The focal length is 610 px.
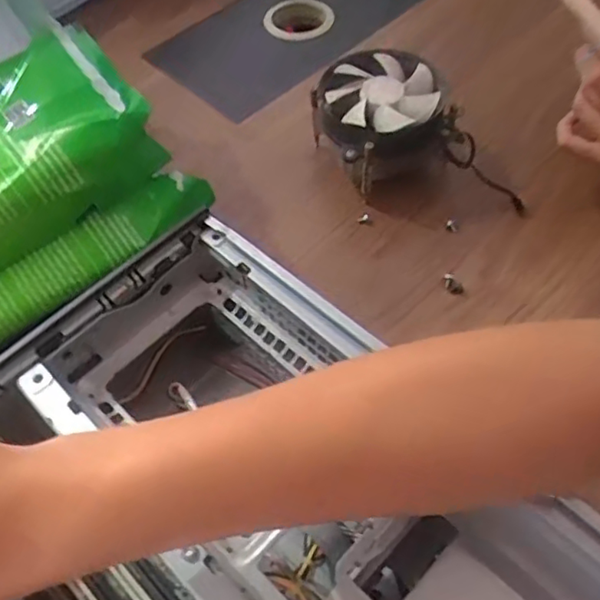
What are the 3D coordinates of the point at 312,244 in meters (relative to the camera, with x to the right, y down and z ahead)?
(0.010, -0.043, 0.471)

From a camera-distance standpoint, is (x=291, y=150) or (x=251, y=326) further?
(x=291, y=150)

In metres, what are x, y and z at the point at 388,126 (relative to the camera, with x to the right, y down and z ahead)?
(0.064, -0.126, 0.443)

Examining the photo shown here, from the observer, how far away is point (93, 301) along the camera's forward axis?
32.2 cm

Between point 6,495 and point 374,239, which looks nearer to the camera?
point 6,495

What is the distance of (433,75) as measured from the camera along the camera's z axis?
0.473 metres

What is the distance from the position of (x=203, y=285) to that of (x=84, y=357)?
7.8 cm

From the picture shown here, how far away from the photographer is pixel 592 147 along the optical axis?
43.4 cm

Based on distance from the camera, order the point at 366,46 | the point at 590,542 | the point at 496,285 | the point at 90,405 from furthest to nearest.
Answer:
the point at 366,46 → the point at 496,285 → the point at 90,405 → the point at 590,542

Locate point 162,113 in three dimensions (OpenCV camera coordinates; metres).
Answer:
(-0.123, -0.166, 0.544)

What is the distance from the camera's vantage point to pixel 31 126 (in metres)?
0.377

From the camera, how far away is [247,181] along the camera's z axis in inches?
20.39

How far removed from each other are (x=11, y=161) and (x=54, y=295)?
0.279 feet

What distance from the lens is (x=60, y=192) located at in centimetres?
37.1

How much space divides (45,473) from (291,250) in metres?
0.313

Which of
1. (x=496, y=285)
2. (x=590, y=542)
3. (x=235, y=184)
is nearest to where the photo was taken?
(x=590, y=542)

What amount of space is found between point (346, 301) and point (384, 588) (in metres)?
0.196

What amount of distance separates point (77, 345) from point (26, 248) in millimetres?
95

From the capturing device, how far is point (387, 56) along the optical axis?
476 millimetres

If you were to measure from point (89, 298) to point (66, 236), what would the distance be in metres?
0.099

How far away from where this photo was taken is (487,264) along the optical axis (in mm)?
455

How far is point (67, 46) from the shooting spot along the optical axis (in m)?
0.396

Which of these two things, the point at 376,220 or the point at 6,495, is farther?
the point at 376,220
